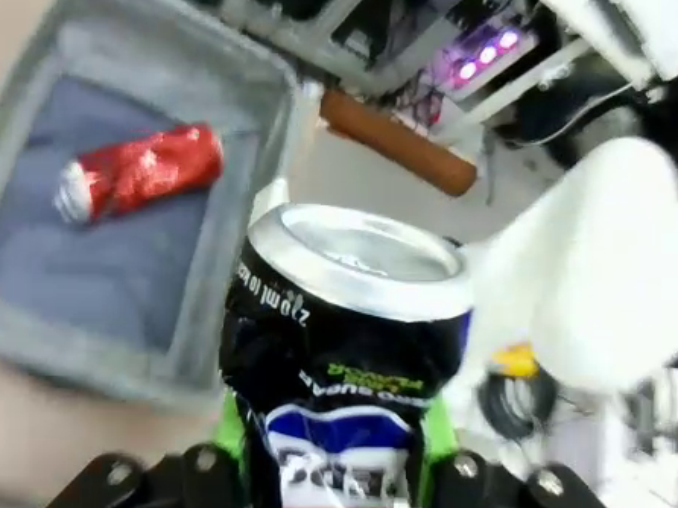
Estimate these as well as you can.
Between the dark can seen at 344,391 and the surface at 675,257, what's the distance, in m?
It comes to 0.338m.

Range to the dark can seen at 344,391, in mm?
Roughly 107mm.

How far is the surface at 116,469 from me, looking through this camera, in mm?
That's 95mm.

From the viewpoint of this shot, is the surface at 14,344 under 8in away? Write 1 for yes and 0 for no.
0

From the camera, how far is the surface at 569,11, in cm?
Roughly 120.5cm from the viewpoint.

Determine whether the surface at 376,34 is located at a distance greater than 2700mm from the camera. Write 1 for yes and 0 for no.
0

